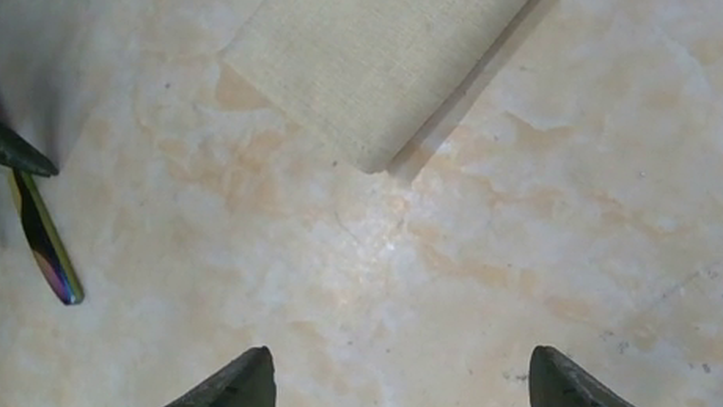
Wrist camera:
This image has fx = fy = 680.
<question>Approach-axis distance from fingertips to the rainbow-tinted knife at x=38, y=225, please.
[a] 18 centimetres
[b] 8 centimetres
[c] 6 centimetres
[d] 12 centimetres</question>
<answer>a</answer>
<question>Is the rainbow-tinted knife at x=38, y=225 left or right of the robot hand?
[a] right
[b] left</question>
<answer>b</answer>
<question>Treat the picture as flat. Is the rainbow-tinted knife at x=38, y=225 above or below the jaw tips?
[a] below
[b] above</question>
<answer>b</answer>
